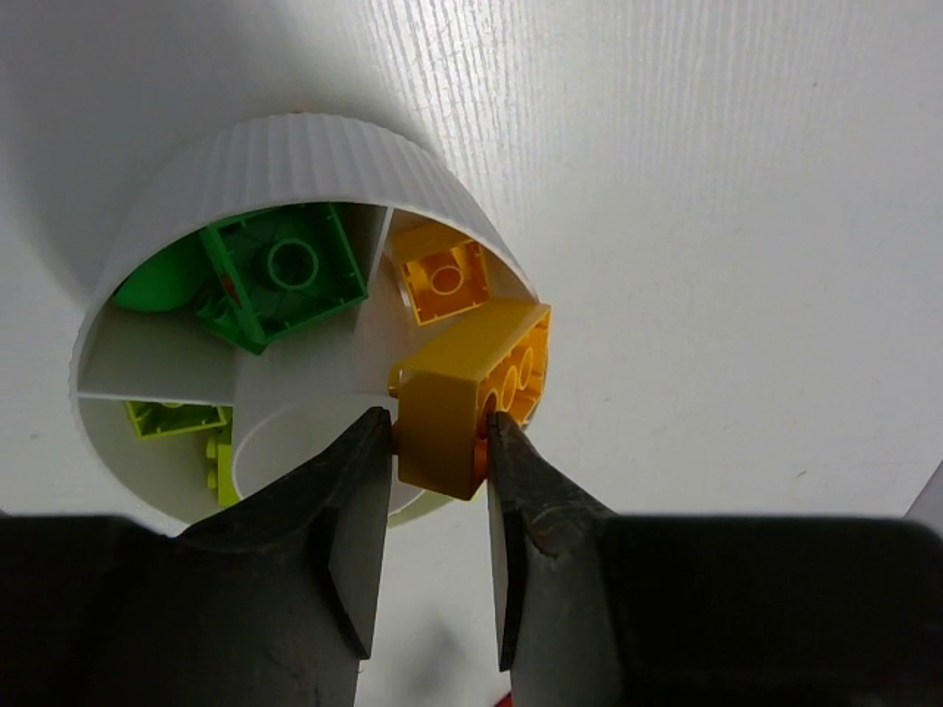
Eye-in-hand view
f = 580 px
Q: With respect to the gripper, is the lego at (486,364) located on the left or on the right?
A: right
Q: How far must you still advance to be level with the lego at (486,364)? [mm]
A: 5
